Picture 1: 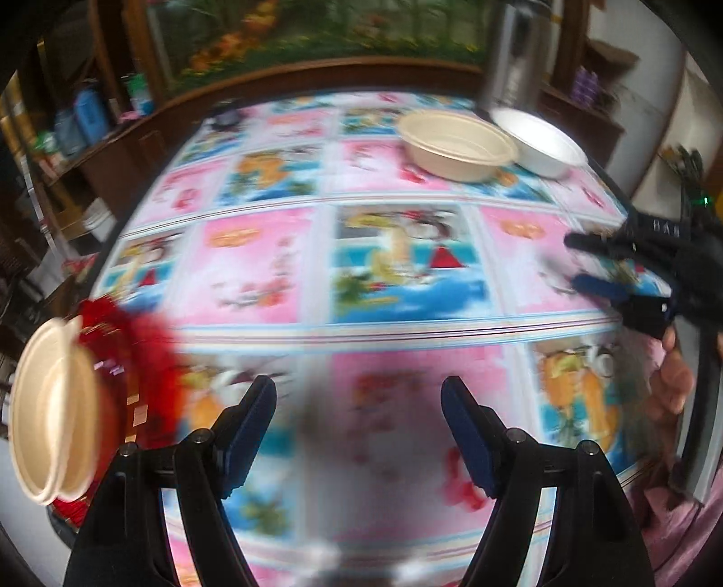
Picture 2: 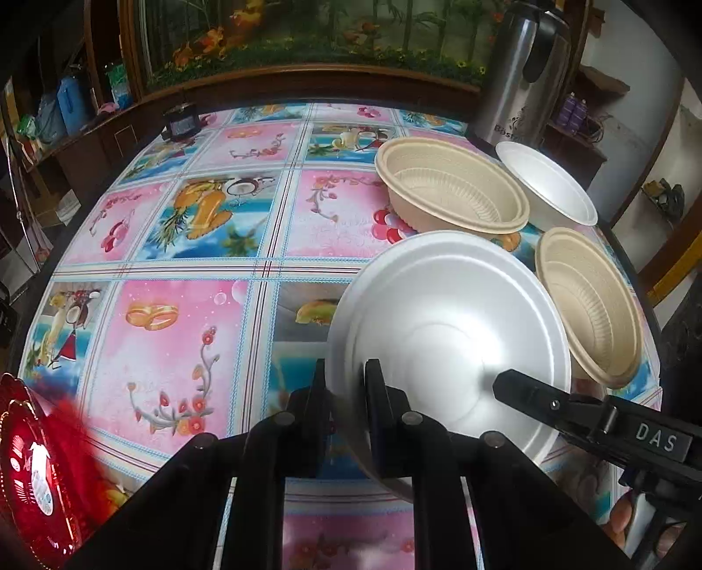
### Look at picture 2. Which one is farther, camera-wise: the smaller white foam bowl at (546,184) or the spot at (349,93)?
The spot at (349,93).

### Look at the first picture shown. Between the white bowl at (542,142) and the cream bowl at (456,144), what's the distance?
Approximately 156 millimeters.

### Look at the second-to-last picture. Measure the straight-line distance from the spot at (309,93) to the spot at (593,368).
Approximately 645 millimeters.

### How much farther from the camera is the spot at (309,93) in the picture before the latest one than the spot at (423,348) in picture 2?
308 millimeters.

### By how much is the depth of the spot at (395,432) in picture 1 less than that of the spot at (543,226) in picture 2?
76 millimeters.

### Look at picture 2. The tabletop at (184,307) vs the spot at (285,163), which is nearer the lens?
The tabletop at (184,307).

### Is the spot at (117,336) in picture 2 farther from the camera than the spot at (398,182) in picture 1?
No.

